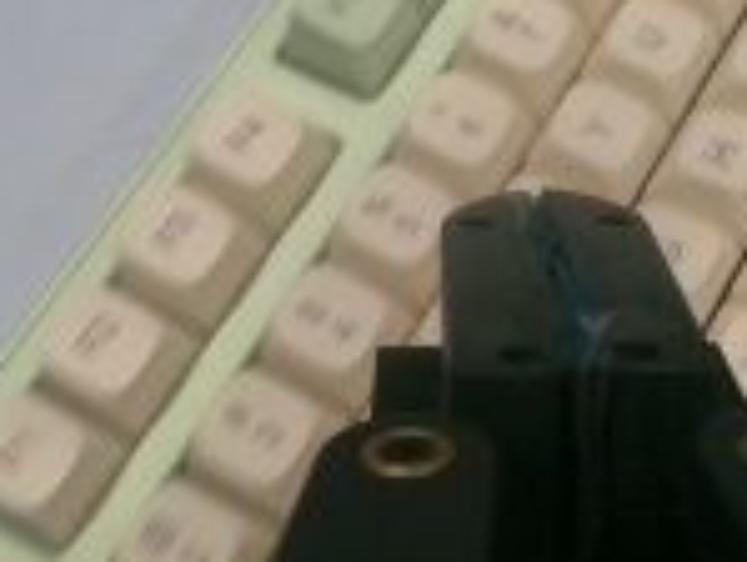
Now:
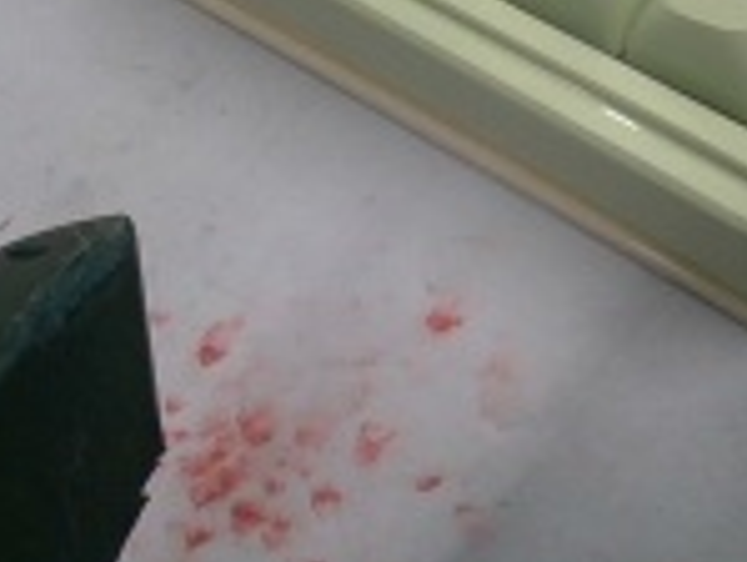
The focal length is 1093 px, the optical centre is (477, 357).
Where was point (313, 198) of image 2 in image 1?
out of view
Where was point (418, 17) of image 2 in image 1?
out of view
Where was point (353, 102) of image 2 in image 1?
out of view
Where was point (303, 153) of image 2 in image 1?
out of view
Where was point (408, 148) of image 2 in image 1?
out of view
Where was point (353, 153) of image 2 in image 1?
out of view
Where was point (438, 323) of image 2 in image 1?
out of view
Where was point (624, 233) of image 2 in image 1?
out of view
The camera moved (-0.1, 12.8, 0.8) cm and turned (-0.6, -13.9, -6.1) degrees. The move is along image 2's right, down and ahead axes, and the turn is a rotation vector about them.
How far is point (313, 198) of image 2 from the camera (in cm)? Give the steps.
Same point in image 1: out of view, so can't triangulate
Depth by eye: about 15.1 cm
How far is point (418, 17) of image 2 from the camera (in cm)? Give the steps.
Same point in image 1: out of view, so can't triangulate
Depth by eye: about 12.7 cm
